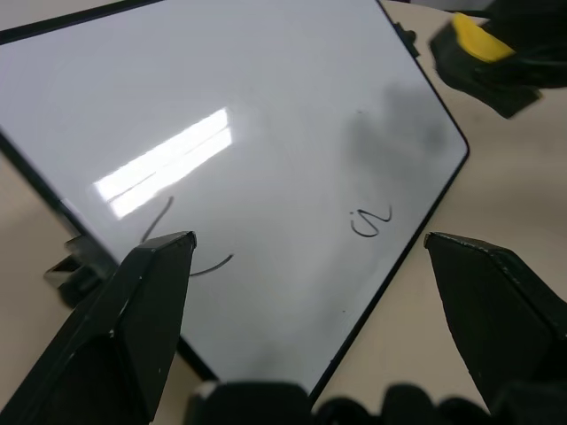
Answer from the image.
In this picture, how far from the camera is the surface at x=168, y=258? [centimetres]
8.2 cm
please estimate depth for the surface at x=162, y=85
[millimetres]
181 mm
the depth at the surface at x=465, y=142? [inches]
13.0 in
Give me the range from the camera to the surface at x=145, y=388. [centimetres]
6.6 cm
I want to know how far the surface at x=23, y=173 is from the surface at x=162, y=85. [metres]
0.078 m
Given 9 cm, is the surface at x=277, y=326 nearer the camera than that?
no
